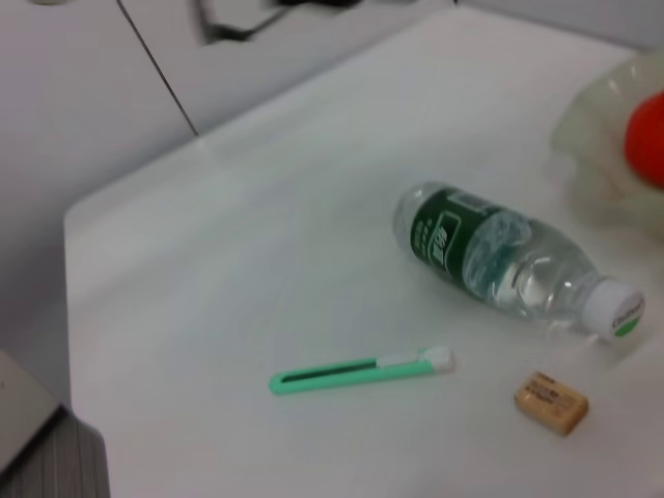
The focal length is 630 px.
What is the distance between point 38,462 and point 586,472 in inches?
64.63

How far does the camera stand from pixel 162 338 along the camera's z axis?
0.523 meters

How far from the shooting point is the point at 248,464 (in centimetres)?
39.3

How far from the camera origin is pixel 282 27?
2.688 ft

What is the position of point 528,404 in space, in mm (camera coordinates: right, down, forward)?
(102, 83, 340)

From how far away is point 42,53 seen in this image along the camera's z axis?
0.734 m

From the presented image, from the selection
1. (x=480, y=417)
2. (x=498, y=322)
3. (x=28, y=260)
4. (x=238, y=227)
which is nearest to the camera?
(x=480, y=417)

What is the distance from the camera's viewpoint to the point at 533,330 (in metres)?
0.392

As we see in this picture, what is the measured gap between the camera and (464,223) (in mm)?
403

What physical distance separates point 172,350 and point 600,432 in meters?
0.323

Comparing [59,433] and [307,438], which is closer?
[307,438]

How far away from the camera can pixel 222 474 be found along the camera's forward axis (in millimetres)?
393

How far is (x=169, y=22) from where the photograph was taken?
0.768m

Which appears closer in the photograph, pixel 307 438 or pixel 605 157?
pixel 307 438

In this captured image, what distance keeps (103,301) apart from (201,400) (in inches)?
8.12

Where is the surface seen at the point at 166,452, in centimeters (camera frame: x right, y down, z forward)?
(-11.6, 13.6, 42.5)

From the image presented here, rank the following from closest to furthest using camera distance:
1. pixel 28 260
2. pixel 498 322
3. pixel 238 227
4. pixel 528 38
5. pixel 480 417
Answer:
pixel 480 417 < pixel 498 322 < pixel 238 227 < pixel 528 38 < pixel 28 260

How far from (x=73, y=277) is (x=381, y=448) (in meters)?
0.431

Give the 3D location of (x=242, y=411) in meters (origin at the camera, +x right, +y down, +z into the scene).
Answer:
(-0.066, 0.109, 0.428)

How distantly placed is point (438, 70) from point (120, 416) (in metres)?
0.510

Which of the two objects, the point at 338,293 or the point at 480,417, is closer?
the point at 480,417

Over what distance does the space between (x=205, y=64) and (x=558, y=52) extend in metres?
0.427

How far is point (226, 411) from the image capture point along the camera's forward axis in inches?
17.05
